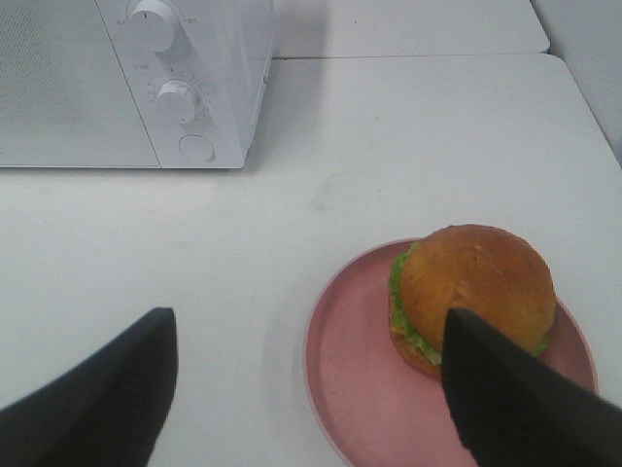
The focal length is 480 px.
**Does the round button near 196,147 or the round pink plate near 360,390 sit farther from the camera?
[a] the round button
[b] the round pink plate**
a

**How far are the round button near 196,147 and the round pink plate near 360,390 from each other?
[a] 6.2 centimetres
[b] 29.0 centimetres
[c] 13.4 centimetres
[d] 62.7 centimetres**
b

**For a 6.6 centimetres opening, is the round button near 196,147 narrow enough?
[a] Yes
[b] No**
a

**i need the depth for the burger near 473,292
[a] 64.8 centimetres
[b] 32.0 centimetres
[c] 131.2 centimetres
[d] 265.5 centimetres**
b

